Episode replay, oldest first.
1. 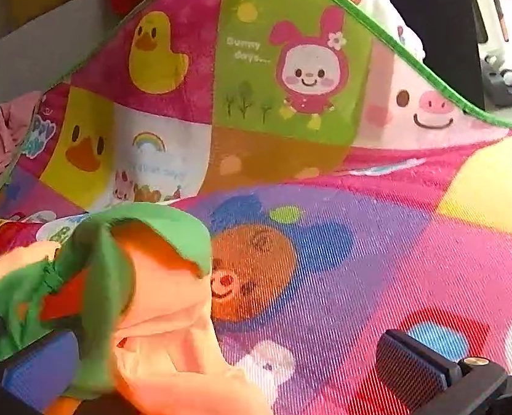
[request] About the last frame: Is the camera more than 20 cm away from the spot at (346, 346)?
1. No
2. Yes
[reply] 2
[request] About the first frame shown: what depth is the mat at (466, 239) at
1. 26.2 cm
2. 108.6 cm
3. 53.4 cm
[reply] 1
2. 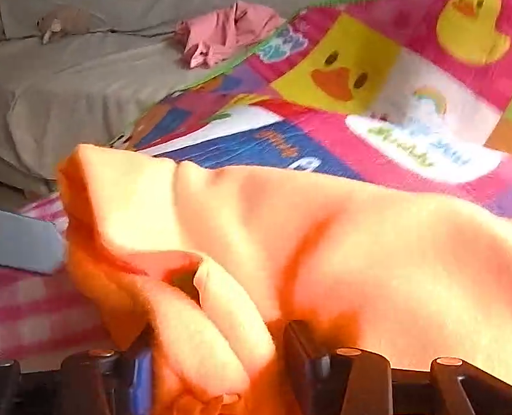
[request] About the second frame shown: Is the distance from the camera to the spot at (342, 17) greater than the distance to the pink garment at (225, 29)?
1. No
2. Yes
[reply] 1
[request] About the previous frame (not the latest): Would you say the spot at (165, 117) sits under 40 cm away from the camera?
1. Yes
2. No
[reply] 2
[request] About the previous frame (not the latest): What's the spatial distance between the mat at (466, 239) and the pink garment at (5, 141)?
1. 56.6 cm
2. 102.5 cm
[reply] 2
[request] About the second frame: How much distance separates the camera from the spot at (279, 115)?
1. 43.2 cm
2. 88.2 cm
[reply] 1
